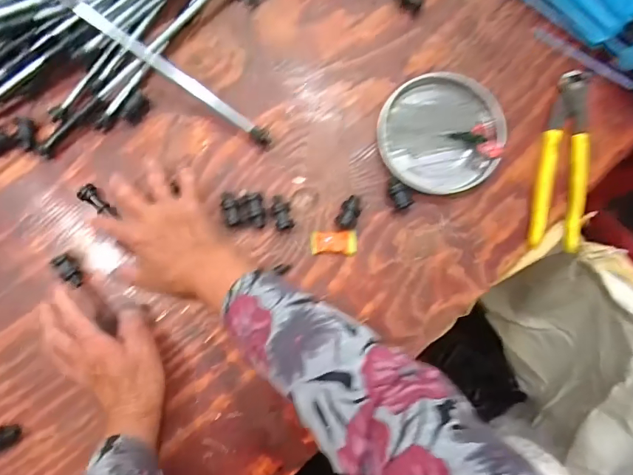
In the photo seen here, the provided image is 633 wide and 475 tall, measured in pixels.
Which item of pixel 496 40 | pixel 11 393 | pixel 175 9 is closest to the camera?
pixel 11 393

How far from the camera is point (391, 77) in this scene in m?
0.511

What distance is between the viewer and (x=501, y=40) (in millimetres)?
533

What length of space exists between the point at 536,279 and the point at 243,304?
607 mm

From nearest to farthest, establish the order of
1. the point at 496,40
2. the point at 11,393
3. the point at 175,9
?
the point at 11,393 → the point at 175,9 → the point at 496,40

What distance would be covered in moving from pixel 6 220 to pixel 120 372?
0.230 metres

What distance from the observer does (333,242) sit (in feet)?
1.575

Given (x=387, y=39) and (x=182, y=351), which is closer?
(x=182, y=351)

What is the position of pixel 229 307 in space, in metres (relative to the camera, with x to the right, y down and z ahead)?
(-0.072, 0.057, 0.346)

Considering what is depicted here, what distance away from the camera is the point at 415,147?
0.506m

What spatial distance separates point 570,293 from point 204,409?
60.1 centimetres

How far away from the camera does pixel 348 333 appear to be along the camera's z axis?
11.61 inches

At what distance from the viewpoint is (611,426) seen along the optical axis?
22.97 inches

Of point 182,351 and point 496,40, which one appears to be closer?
point 182,351

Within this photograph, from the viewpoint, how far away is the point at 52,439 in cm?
42.7

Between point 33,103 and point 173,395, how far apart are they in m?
0.365

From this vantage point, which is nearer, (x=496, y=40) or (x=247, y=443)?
(x=247, y=443)

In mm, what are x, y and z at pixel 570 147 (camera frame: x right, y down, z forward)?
(288, -101, 517)

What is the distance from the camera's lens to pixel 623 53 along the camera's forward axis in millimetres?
510

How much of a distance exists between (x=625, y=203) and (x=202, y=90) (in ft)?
3.933

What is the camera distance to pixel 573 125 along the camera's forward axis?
51.7cm

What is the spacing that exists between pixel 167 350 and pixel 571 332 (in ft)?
2.165

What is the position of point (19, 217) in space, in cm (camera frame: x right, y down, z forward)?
(-32.5, -2.1, 45.1)
